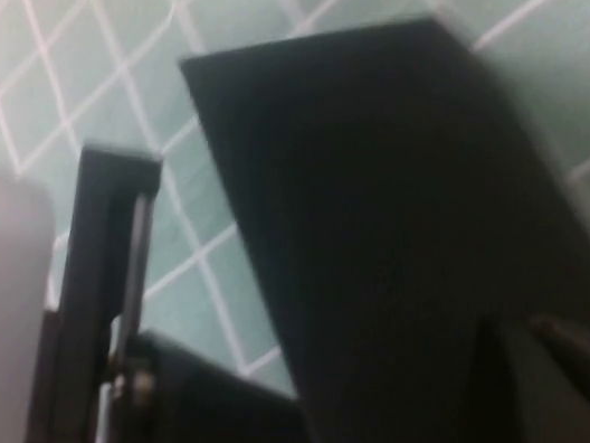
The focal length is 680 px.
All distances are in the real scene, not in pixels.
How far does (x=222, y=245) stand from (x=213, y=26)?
0.093 metres

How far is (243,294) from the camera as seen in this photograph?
0.818 feet

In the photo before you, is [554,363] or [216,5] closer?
[554,363]

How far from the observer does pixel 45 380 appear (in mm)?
99

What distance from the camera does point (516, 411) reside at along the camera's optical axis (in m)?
0.088

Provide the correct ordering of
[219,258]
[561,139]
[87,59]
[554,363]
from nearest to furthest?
[554,363] → [561,139] → [219,258] → [87,59]

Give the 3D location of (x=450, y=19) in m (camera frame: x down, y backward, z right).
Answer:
(-0.063, -0.218, 0.049)

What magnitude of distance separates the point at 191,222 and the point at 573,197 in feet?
0.469

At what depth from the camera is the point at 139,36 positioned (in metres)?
0.305

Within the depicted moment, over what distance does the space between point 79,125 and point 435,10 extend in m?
0.176

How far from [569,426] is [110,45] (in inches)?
11.06

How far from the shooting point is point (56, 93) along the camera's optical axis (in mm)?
332

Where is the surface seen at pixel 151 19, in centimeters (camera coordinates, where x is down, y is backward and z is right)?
(-8.9, -30.3, -6.4)

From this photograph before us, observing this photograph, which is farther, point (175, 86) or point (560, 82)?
point (175, 86)

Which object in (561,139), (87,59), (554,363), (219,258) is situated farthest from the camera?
(87,59)

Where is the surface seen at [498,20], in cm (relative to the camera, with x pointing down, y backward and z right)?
(-6.0, -21.0, 6.1)

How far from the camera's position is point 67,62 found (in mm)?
331

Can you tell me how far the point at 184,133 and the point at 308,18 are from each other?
0.069 m

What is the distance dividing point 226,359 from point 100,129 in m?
0.129

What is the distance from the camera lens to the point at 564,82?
19.7 centimetres

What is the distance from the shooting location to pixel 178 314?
0.265m

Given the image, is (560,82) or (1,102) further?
(1,102)

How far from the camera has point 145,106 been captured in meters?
0.296
